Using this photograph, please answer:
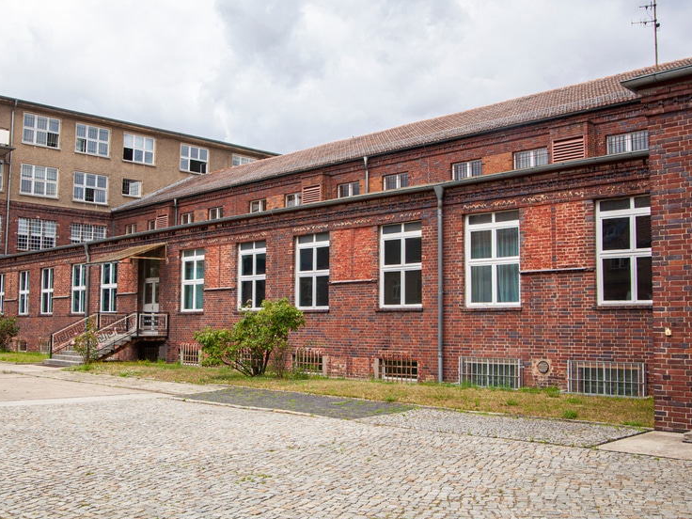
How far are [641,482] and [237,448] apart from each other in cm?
437

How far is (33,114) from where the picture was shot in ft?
126

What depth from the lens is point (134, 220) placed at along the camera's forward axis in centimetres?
3849

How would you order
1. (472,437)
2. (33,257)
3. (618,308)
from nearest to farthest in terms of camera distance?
(472,437), (618,308), (33,257)

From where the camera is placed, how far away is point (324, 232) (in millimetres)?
19514

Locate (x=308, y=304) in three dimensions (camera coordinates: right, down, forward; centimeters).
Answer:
(-107, 128, 1977)

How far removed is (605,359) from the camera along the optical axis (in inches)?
557

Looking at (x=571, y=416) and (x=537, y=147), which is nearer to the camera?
(x=571, y=416)

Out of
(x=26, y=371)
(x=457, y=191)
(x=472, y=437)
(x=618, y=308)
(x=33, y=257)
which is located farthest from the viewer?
(x=33, y=257)

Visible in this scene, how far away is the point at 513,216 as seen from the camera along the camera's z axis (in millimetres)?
15885

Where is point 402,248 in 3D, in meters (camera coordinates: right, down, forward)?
(1.43, -0.27, 17.71)

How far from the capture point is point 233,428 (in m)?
9.71

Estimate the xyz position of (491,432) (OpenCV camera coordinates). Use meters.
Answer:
(1.97, 2.36, 9.53)

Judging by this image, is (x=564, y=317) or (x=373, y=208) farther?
(x=373, y=208)

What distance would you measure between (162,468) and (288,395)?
6.63 meters

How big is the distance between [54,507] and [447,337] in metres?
11.8

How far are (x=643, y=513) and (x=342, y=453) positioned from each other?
337 centimetres

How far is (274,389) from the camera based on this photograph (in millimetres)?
14679

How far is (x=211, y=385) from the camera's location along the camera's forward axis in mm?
15868

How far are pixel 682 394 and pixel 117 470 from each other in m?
7.32

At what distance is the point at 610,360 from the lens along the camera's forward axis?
46.2ft

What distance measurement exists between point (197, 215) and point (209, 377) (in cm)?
1725

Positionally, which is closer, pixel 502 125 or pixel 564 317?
pixel 564 317
